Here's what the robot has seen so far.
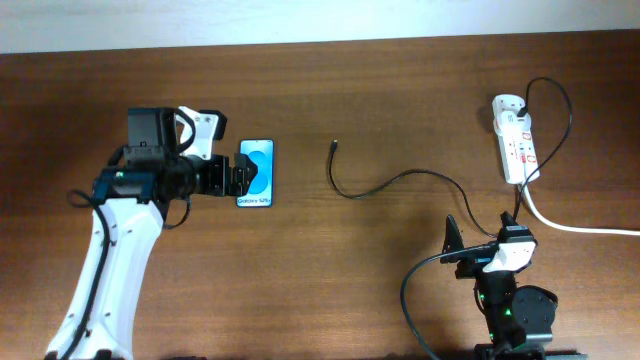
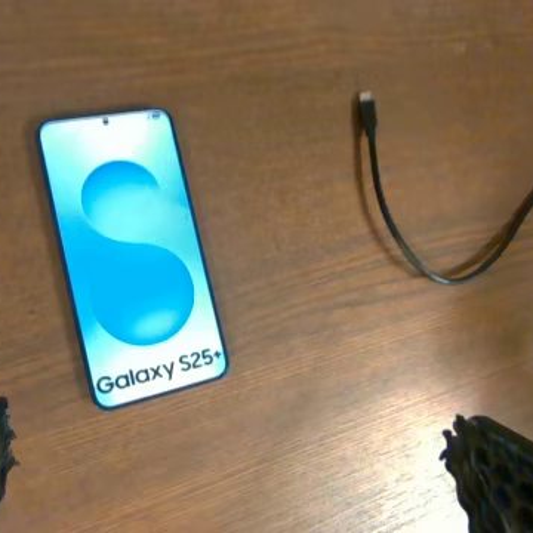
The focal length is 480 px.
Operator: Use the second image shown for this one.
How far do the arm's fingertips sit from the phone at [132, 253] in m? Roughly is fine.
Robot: 0.19 metres
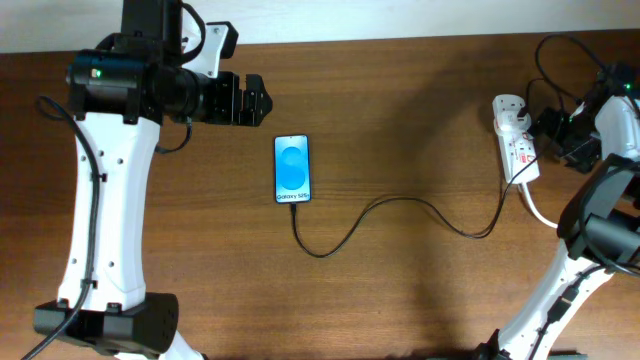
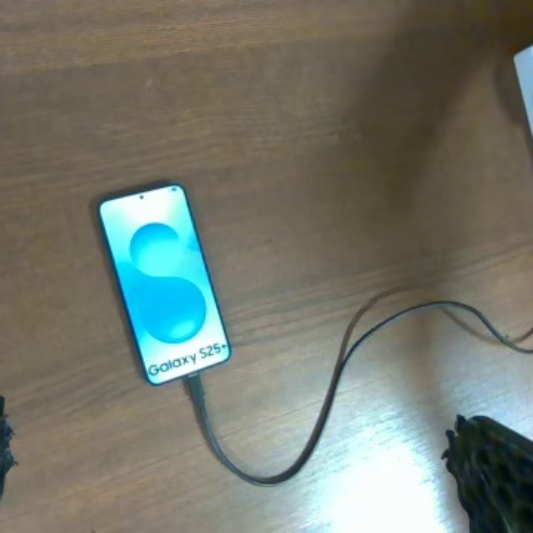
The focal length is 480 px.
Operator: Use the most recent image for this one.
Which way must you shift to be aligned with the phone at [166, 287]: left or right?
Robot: left
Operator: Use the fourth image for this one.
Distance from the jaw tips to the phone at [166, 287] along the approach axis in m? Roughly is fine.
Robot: 0.28 metres
